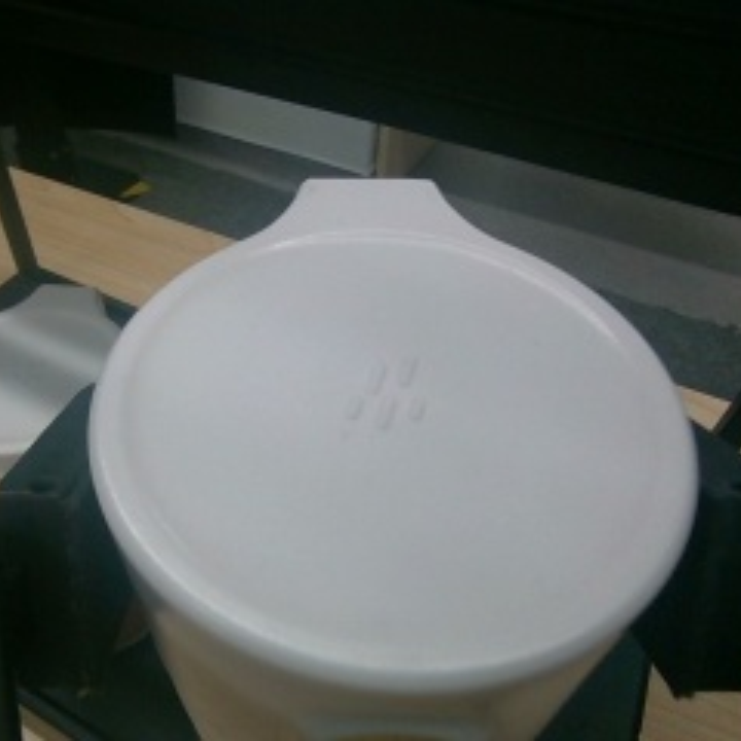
Operator: need width of the lid @ (393,443)
Reply in plain English.
Robot: It measures about 2.5 in.
